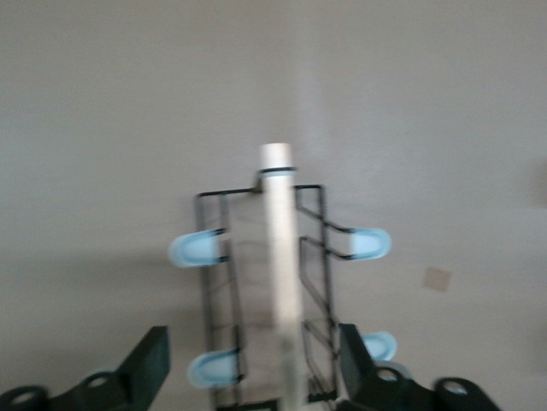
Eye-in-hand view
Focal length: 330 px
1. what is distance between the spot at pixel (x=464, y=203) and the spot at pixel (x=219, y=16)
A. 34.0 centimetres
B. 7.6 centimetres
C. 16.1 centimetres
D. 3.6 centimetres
A
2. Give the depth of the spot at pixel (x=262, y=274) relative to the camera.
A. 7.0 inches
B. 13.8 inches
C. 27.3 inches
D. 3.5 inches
B
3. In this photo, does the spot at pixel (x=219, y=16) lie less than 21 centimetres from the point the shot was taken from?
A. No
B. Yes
A
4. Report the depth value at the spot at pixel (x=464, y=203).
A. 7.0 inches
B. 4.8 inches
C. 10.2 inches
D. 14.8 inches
D
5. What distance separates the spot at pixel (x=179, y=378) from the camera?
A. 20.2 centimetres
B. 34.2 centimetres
B
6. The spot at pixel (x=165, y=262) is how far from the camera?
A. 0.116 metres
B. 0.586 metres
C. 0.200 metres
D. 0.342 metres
D
